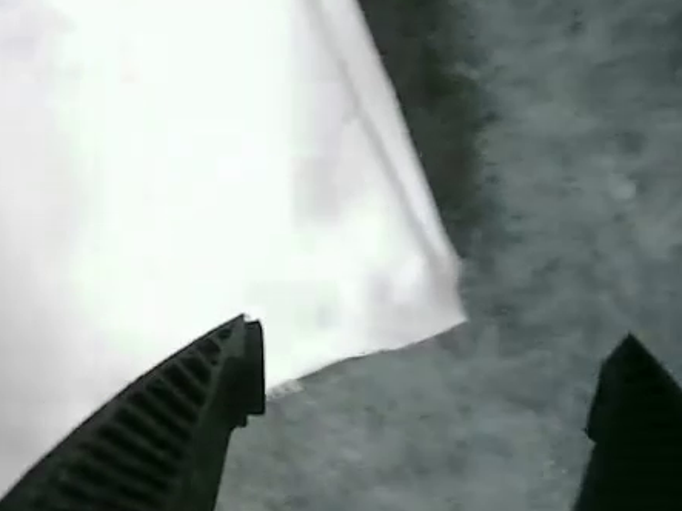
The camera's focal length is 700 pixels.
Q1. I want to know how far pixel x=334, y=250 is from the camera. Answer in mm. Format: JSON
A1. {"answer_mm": 181}

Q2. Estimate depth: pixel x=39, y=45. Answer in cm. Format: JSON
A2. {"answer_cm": 16.8}

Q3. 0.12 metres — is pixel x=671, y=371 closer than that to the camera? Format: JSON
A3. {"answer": false}

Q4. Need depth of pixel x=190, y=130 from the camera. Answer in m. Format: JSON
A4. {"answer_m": 0.172}

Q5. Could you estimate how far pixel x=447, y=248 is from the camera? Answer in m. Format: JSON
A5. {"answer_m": 0.179}

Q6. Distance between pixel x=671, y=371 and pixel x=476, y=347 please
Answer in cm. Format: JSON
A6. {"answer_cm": 5.1}

